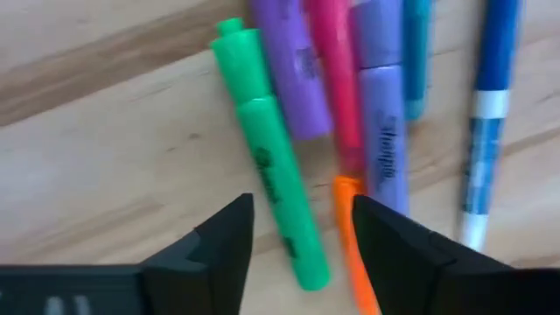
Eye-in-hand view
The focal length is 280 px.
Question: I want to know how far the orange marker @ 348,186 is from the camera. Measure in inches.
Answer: approx. 5.3in

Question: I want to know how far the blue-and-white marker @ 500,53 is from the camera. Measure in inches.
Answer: approx. 4.6in

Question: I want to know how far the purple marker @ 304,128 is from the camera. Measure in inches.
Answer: approx. 4.5in

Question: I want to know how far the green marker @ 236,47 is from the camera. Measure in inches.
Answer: approx. 4.0in

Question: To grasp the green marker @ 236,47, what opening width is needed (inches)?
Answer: approx. 0.6in

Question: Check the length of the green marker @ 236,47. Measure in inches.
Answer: approx. 4.9in

